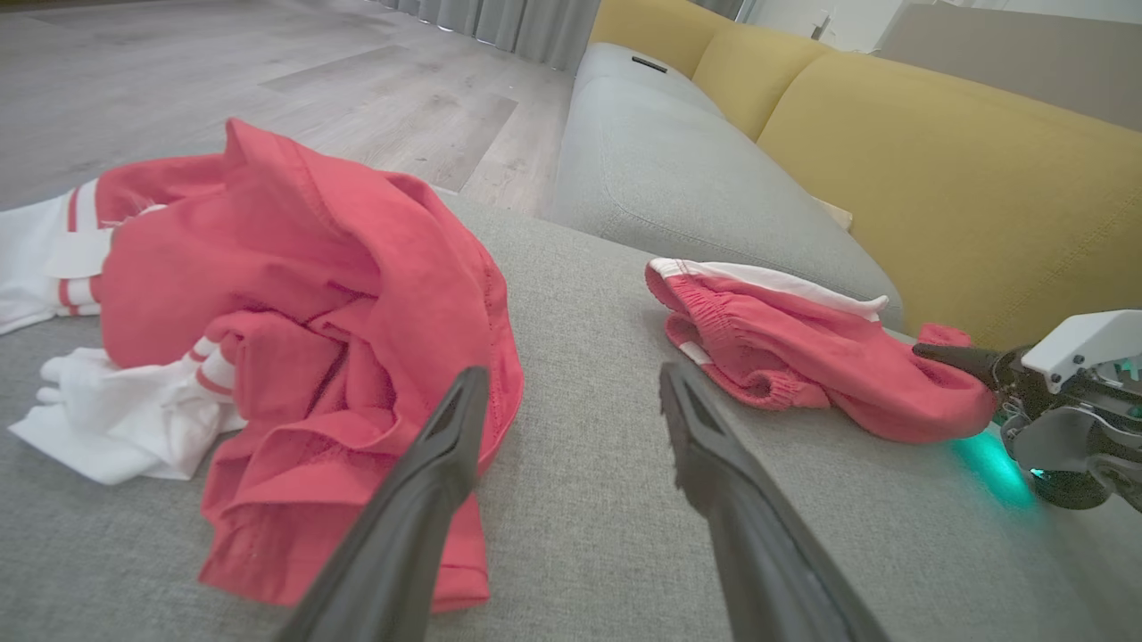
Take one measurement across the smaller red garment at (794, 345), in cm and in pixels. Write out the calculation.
Real span ≈ 22.0 cm
Edge pixels: (669, 315), (990, 392)
Span in the image = √((990 − 669)² + (392 − 315)²) = 330 px
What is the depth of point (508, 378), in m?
0.187
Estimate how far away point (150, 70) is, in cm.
116.3
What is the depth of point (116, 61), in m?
1.138
